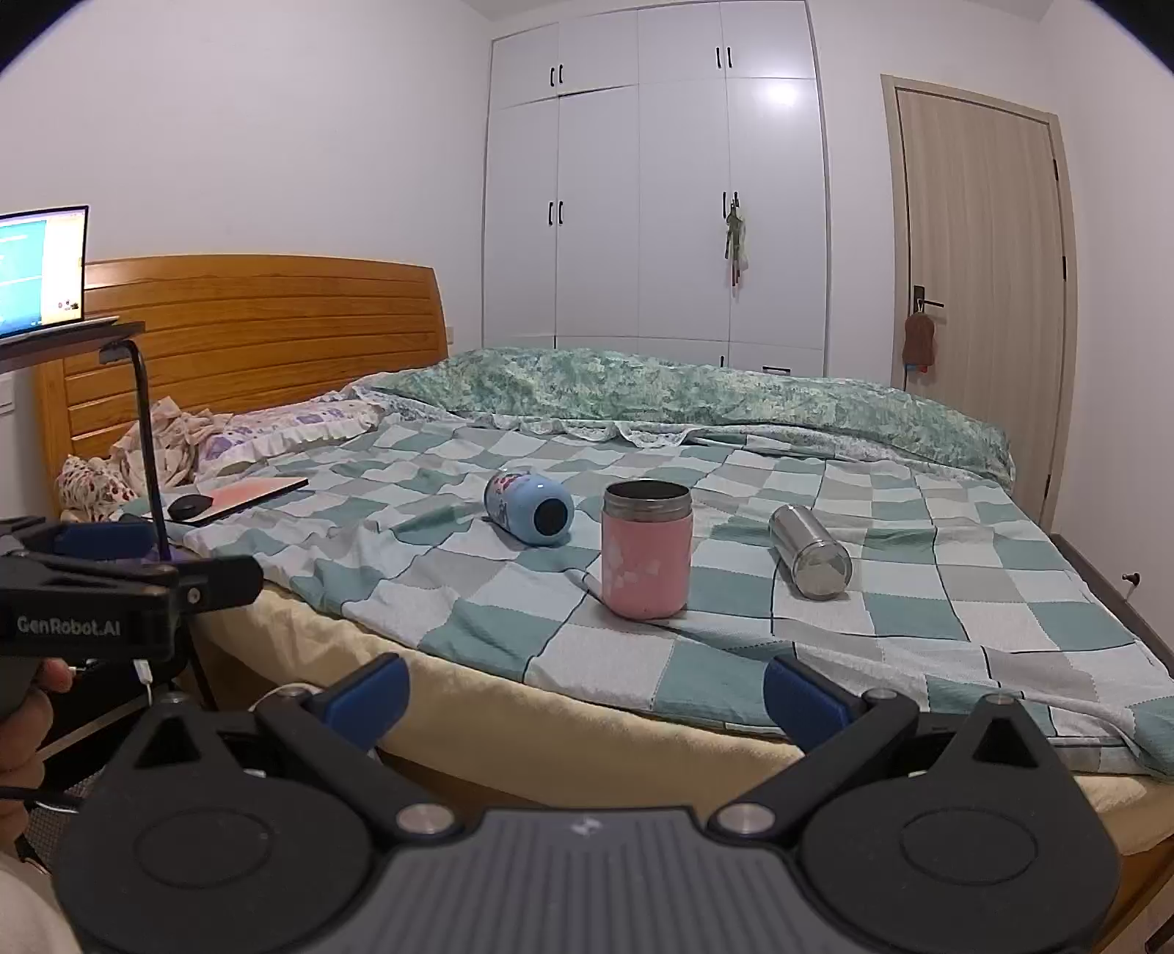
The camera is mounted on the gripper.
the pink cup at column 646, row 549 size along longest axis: 12.7 cm
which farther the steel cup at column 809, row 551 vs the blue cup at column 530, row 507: the blue cup
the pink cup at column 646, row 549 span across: 7.7 cm
